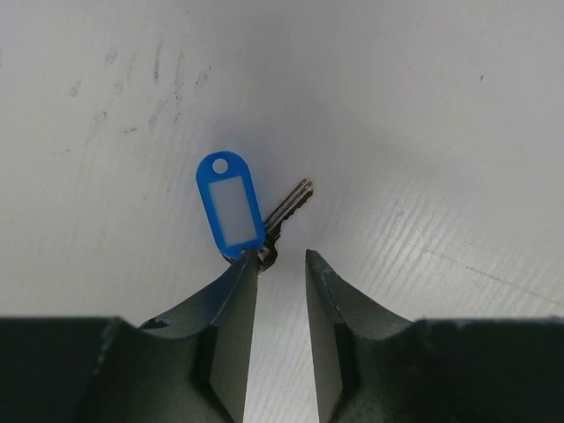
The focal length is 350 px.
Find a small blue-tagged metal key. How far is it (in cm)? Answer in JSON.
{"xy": [224, 180], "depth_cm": 13.9}
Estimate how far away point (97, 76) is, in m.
0.15
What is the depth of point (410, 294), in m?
0.16
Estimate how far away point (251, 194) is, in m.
0.14
